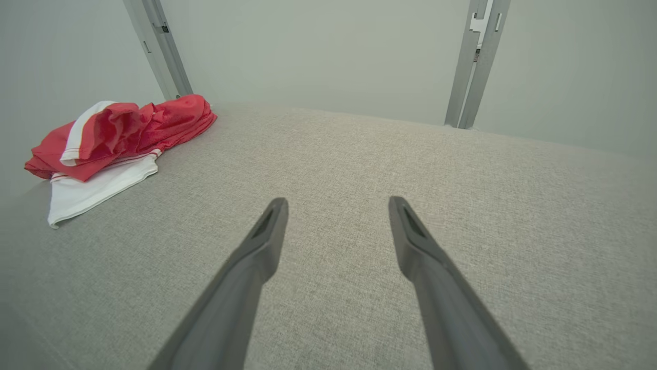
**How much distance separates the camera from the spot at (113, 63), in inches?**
Approximately 29.3 inches

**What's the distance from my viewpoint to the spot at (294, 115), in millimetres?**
Approximately 481 millimetres

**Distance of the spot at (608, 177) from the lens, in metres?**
Approximately 0.283 metres

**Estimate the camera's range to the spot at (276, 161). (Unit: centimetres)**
Approximately 34.1 centimetres

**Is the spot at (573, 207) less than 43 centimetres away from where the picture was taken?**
Yep

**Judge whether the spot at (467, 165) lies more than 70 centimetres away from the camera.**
Nope

